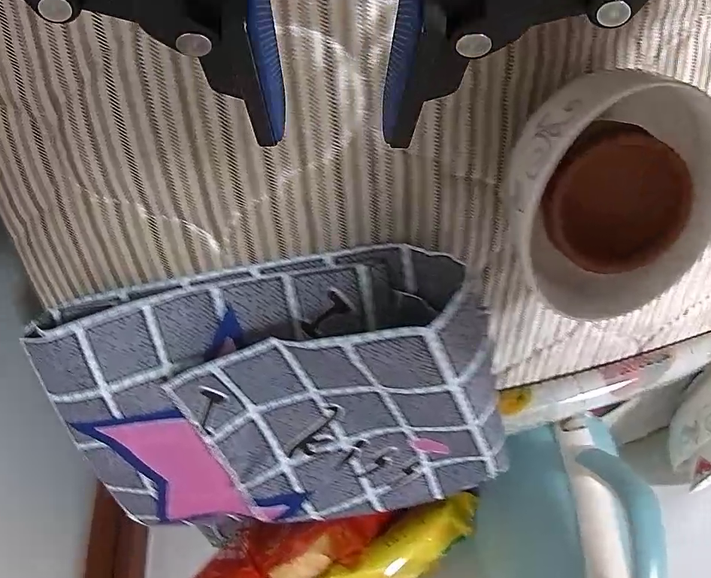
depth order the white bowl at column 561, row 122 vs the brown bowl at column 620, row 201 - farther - the brown bowl
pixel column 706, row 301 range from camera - 32 cm
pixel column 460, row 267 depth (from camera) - 21 cm
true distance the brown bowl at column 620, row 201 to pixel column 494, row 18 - 16 cm
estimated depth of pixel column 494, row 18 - 7 cm
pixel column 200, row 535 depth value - 46 cm
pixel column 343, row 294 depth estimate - 24 cm
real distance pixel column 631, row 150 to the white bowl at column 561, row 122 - 5 cm
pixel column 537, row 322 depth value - 29 cm
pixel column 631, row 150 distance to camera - 17 cm
